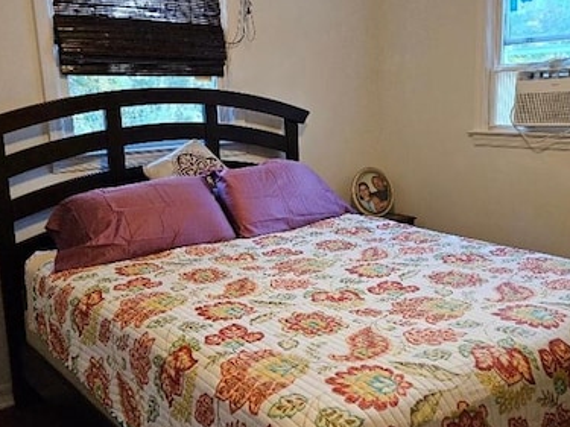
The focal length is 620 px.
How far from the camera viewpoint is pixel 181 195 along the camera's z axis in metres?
2.71

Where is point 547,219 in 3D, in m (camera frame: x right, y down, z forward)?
(1.36, 0.03, 3.14)

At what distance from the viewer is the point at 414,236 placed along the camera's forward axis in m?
2.73

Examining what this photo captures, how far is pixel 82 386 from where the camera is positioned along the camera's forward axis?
217 centimetres

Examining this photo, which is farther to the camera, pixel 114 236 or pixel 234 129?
pixel 234 129

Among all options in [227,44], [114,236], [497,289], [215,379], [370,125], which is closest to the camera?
[215,379]

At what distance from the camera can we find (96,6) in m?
2.89

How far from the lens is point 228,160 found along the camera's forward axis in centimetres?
340

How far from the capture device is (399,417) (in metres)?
1.27

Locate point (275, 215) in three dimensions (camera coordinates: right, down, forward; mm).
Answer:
(-42, 7, 2903)

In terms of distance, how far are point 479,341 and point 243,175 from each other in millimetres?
1656

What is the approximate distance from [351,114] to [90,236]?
6.54 feet

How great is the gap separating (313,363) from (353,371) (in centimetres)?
10

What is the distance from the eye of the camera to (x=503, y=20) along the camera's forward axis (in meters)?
3.25

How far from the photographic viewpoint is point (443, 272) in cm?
217

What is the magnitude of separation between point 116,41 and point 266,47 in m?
0.88

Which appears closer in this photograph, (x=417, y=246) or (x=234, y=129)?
(x=417, y=246)

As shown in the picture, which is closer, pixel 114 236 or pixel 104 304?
pixel 104 304

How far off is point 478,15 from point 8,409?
120 inches

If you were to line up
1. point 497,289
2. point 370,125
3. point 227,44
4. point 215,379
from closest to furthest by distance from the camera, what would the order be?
point 215,379, point 497,289, point 227,44, point 370,125

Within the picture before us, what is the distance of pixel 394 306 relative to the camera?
6.09ft

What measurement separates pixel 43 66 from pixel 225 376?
6.34ft

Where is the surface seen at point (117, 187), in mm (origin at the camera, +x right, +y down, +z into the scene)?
(-731, -113, 2729)
